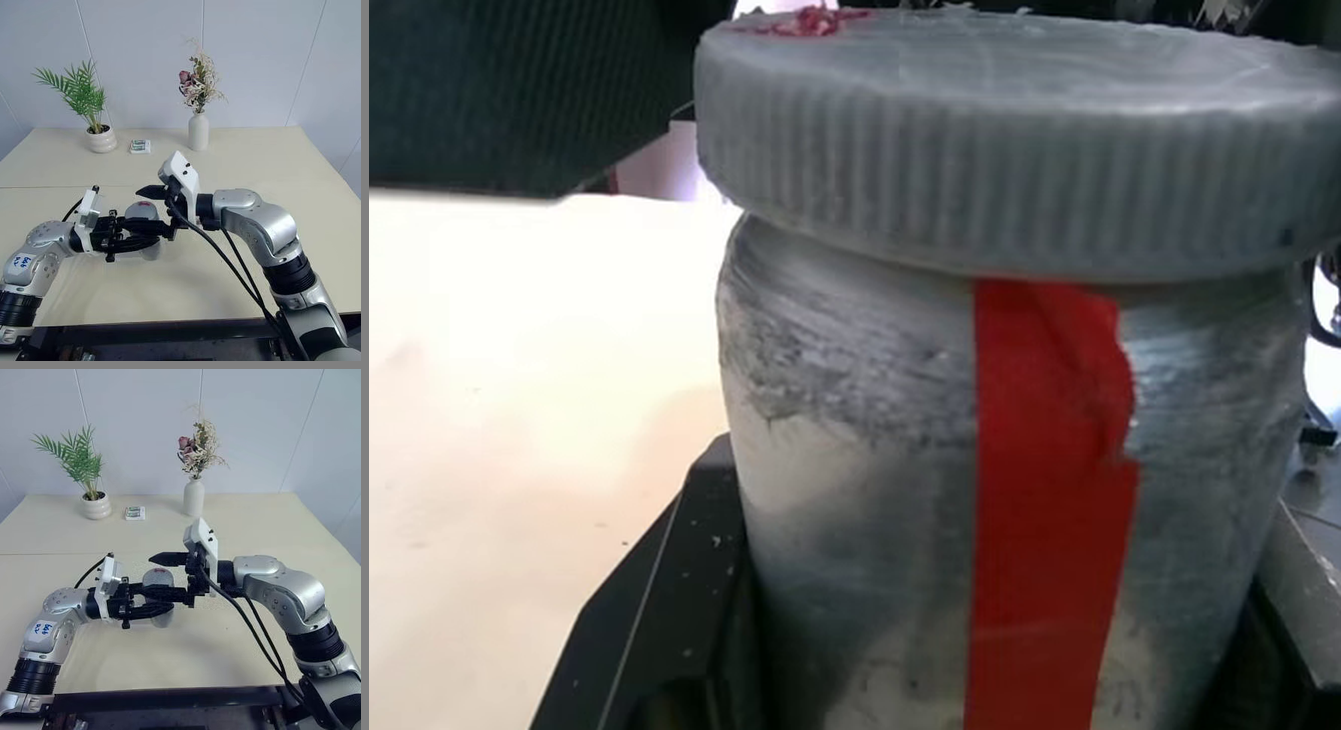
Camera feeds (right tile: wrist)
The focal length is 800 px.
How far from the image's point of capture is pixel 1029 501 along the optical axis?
0.054 meters

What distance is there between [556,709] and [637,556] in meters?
0.013

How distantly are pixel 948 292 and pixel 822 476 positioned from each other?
0.016 metres

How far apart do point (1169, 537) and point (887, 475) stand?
0.020 metres

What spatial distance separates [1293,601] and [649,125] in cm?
7.3

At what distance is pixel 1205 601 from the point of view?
0.057 meters

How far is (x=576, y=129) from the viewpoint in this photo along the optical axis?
0.073 meters

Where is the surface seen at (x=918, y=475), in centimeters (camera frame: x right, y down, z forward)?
(0.4, 0.8, 5.4)

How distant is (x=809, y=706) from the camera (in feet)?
0.215

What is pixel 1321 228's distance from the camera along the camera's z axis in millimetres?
53

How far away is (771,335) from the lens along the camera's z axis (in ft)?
0.191

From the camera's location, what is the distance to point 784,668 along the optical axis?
6.7 centimetres

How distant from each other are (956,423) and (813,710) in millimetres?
30

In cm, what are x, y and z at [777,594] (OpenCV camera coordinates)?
(-0.6, 1.8, 6.4)

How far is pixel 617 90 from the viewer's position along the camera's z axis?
0.247 feet

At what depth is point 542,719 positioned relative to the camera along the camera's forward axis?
5.7 cm

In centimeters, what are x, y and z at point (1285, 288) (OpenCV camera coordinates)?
(3.1, -0.6, 5.6)
